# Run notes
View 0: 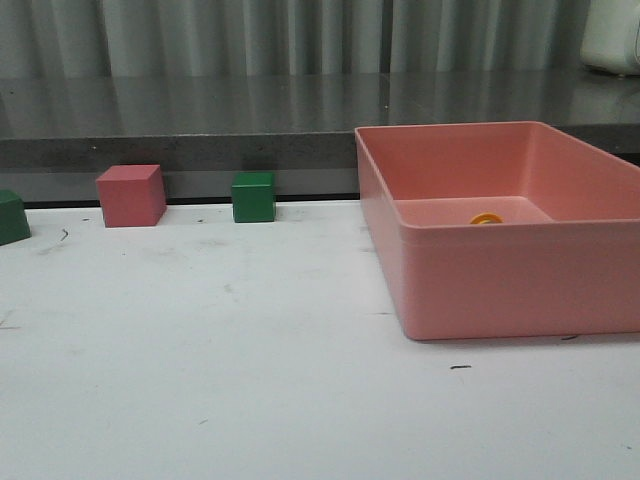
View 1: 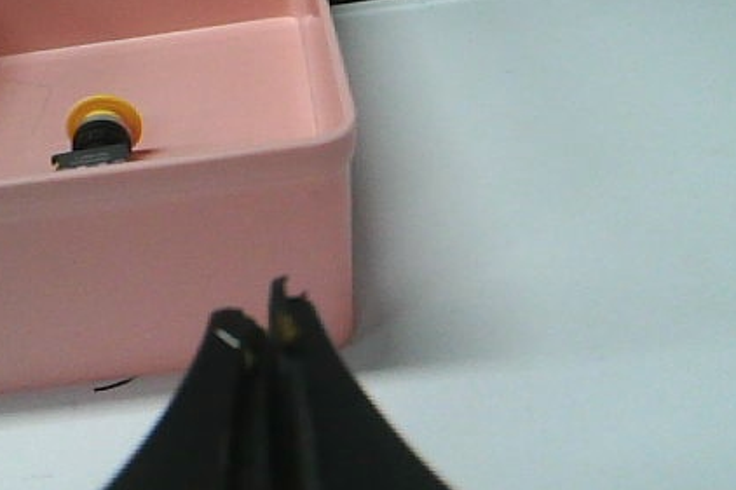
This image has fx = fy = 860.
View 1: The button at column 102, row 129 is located 0.317 m from the end effector's fingertips.
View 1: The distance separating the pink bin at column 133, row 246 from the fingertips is 0.174 m.
